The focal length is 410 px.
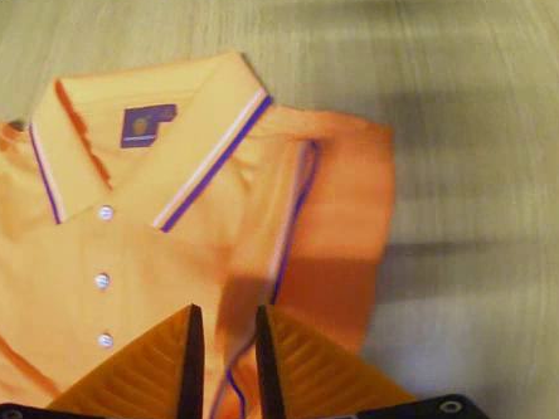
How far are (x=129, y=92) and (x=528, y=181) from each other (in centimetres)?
25.3

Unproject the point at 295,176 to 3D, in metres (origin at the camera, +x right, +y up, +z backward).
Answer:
(0.008, 0.019, -0.205)

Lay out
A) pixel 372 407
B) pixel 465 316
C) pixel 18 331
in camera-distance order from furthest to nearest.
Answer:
1. pixel 18 331
2. pixel 465 316
3. pixel 372 407

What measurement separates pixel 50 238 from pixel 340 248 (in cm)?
17.9

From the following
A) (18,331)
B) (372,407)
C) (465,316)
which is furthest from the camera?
(18,331)

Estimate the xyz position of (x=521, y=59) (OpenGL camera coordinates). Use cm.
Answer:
(15.5, 9.4, -20.1)

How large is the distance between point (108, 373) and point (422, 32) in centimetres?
25.3

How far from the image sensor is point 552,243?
7.07 inches

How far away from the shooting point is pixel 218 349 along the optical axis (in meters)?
0.186

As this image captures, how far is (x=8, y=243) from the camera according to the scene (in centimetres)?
23.6

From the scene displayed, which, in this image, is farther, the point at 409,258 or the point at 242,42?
the point at 242,42

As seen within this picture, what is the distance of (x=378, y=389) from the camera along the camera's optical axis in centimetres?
9.8

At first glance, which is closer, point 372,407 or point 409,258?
point 372,407

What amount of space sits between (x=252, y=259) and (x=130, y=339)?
9.0cm

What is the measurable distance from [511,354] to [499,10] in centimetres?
23.2

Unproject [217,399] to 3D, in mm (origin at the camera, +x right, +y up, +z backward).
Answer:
(-26, -108, -178)

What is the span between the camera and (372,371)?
108mm

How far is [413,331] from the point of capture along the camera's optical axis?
0.189m

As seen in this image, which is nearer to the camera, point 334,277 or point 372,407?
point 372,407

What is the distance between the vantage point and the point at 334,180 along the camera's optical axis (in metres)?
0.208

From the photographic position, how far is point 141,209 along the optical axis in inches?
8.72

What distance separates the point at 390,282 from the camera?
0.645 ft

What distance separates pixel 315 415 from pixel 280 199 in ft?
0.436
